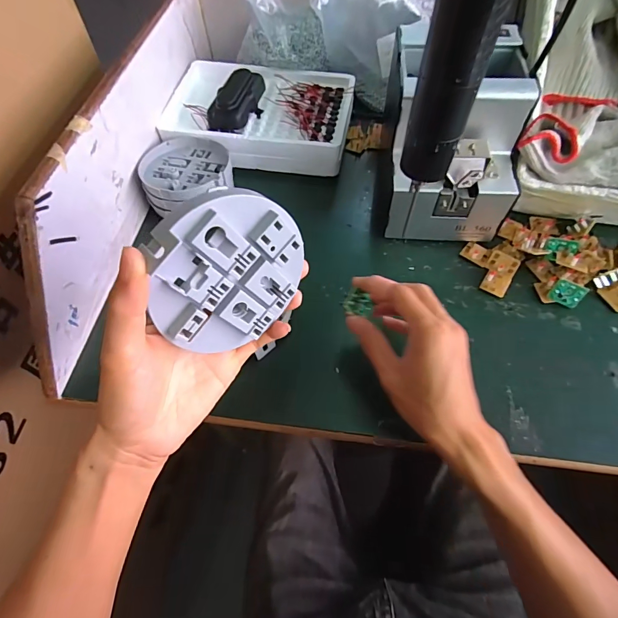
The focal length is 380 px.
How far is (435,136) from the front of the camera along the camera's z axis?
9.09 inches

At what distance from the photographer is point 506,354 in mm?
372

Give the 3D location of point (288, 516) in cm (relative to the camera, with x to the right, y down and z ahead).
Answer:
(-2.7, 27.4, 50.1)

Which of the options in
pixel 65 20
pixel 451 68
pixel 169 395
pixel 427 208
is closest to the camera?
pixel 451 68

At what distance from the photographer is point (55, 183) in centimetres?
32.9

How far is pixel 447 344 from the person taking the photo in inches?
10.92

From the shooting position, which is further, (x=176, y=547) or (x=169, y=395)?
(x=176, y=547)

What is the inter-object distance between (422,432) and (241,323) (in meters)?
0.154

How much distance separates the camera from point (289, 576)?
452mm

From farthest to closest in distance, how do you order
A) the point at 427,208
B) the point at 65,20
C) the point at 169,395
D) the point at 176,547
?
the point at 176,547 → the point at 65,20 → the point at 427,208 → the point at 169,395

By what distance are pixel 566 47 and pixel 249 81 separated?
37.5cm

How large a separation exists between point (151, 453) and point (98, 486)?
0.035m

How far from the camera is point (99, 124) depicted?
14.83 inches

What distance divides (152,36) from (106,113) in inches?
5.74

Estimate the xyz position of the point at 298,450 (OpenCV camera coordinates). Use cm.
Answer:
(-1.6, 21.1, 56.3)

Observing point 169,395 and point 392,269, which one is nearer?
point 169,395

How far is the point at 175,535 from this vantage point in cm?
91.2

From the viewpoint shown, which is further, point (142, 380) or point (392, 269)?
point (392, 269)

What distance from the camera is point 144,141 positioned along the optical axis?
0.461m

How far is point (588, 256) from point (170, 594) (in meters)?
1.051

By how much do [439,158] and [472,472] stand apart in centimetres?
21.4

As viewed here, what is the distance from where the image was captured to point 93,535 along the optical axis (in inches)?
9.38

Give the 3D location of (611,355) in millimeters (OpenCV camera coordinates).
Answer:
(289, 44, 363)
